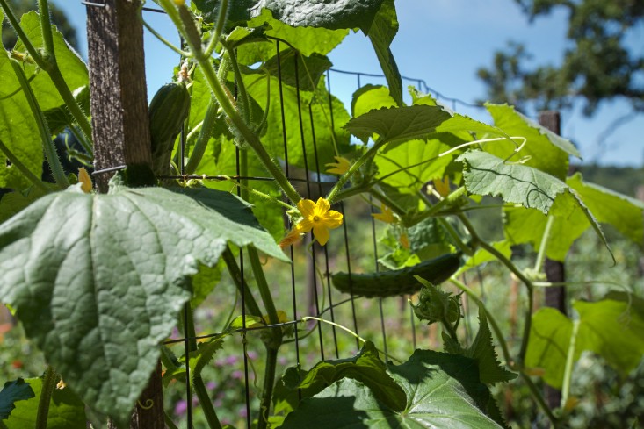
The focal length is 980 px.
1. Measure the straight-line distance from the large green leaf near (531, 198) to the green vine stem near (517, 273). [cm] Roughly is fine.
28 cm
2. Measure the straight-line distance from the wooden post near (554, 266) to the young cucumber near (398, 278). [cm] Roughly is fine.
59 cm
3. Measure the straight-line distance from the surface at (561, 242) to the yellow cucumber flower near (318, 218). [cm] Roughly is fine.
64 cm
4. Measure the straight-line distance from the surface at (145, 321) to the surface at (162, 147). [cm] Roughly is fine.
19 cm
